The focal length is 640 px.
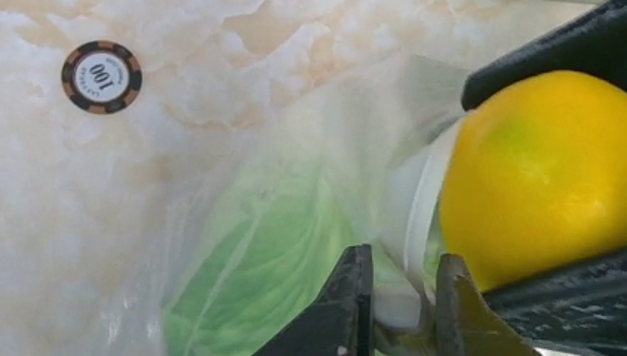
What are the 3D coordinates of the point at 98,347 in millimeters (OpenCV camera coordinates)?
(-107, 86, 342)

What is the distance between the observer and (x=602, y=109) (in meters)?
0.13

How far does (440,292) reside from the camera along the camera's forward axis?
11.9 centimetres

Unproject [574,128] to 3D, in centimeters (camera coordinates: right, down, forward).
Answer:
(5.6, -1.1, 13.1)

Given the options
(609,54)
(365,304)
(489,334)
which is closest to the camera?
(489,334)

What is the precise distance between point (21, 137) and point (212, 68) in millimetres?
103

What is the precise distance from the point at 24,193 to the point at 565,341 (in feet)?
0.97

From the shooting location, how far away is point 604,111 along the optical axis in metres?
0.13

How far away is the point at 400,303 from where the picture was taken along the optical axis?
126mm

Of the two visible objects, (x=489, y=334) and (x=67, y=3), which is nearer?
(x=489, y=334)

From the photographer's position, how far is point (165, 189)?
13.95 inches

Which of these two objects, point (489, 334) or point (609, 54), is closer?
point (489, 334)

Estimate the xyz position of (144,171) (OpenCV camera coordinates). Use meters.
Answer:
(-0.088, -0.003, 0.355)

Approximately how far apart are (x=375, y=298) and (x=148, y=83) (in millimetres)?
267

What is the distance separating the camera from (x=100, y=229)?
0.35m

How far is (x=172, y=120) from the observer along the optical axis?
35.9cm

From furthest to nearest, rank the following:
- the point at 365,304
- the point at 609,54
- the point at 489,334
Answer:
the point at 609,54, the point at 365,304, the point at 489,334

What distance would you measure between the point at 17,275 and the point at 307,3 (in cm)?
21.0

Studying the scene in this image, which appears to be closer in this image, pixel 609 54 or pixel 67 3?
pixel 609 54

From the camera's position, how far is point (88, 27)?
36.3 centimetres

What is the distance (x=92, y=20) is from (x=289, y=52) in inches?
4.15

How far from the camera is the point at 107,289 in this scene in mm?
346

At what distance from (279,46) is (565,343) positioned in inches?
10.53
